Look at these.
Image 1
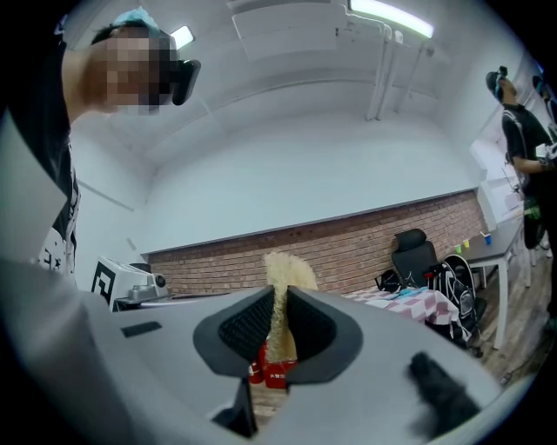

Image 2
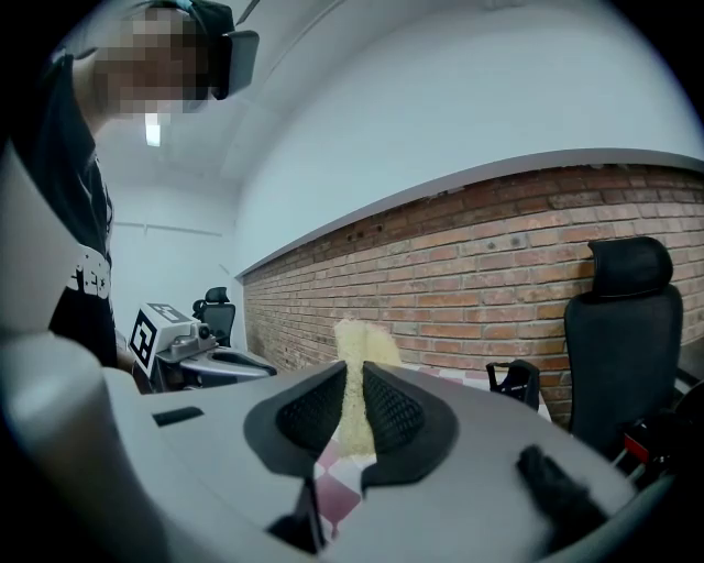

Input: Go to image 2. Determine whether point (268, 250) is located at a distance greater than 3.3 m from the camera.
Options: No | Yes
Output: No
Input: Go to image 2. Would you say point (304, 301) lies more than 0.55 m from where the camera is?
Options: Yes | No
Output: Yes
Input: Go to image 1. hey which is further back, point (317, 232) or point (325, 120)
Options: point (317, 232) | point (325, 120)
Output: point (325, 120)
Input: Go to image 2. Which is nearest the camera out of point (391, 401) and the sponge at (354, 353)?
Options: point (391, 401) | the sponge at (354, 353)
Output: point (391, 401)
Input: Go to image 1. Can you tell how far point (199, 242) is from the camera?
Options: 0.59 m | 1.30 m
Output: 1.30 m
